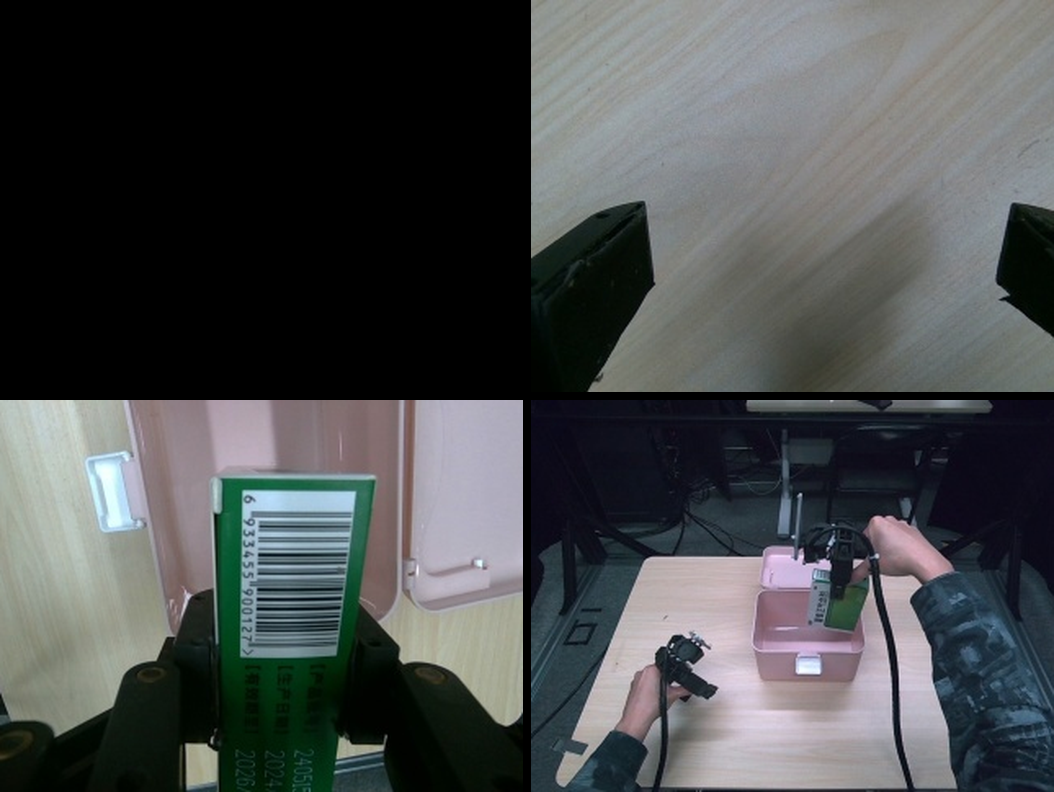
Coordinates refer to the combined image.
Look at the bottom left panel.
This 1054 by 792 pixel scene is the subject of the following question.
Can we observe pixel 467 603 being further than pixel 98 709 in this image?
No

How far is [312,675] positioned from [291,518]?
0.115ft

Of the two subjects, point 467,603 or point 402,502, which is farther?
point 467,603

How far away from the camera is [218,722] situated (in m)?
0.083

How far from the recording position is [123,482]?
212 mm

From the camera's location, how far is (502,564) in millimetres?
297

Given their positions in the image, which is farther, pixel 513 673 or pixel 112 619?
pixel 513 673

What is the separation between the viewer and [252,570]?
0.071 meters

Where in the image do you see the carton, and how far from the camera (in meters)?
[293, 603], 0.074 meters

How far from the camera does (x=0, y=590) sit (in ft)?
1.047

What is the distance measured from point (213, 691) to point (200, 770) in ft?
1.281

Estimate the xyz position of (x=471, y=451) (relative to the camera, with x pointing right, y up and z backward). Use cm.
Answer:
(15.2, 10.6, -26.7)

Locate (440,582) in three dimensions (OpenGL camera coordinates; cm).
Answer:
(13.5, 1.1, -27.7)

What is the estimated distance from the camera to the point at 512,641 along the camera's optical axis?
1.427 feet

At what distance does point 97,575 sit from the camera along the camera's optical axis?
33.1 cm

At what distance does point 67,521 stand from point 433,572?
12.35 inches

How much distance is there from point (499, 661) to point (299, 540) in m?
0.472

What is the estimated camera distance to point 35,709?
36.1 centimetres
